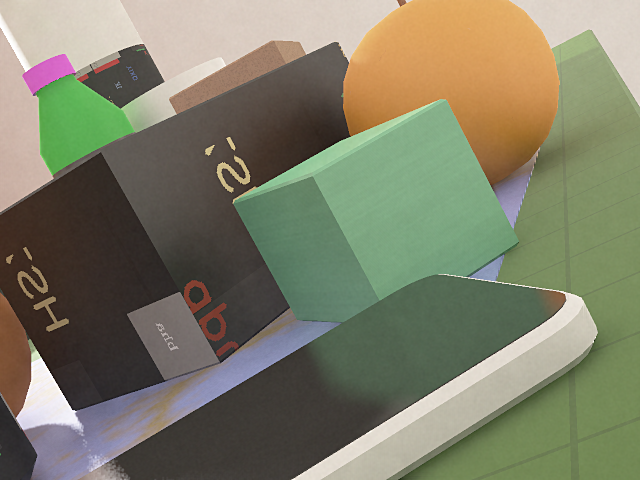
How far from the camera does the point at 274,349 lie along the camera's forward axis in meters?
0.262

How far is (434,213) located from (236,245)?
0.297ft

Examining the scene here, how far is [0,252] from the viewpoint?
316 mm

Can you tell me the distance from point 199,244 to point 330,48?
11.2cm

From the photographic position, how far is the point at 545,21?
365.4cm

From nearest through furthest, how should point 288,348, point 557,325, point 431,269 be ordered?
point 557,325
point 431,269
point 288,348

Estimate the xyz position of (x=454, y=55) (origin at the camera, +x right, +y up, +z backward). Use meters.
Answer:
(0.041, 0.056, -0.297)

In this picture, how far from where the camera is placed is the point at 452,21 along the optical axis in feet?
0.989

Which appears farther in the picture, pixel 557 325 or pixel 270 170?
pixel 270 170

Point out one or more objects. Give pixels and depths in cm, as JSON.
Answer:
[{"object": "block", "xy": [377, 216], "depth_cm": 22.0}]

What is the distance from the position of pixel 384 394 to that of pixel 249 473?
0.024 m

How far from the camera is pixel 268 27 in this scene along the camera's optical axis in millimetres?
3895

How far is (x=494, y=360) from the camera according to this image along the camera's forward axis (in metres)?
0.141

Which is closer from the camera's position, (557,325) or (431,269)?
(557,325)

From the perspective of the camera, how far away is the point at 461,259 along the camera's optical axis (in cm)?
22.7

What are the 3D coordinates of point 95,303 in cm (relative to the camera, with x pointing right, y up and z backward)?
(-6.9, -1.9, -30.0)

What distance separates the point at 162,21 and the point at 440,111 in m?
3.915

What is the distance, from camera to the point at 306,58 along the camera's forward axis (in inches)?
13.84
